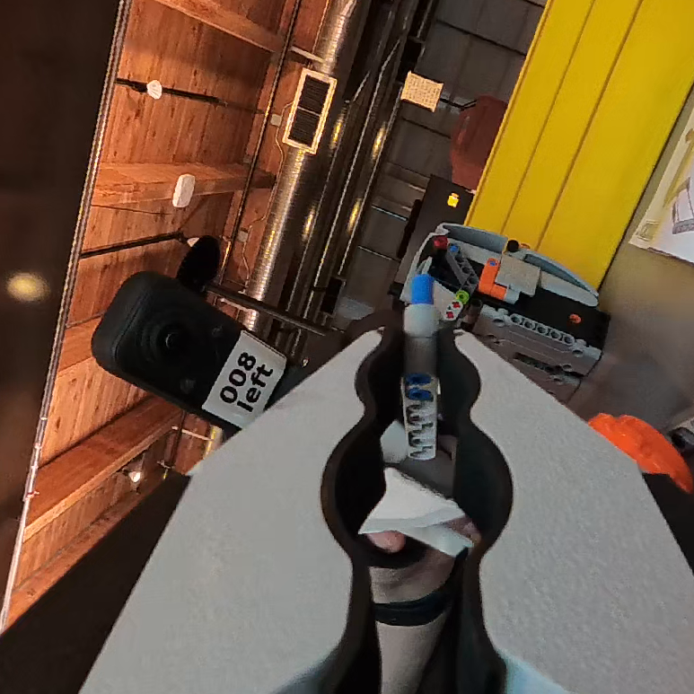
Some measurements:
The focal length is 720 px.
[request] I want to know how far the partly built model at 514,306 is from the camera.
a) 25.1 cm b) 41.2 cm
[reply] b
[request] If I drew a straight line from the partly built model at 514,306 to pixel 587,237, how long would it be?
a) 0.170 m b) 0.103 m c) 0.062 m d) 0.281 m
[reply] b
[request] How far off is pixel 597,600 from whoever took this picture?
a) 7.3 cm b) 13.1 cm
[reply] a
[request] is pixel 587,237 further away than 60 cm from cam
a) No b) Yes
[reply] a
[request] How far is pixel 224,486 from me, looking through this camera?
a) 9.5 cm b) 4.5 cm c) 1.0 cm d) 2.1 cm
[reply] a
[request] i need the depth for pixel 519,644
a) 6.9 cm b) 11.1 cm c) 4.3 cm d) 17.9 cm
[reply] a
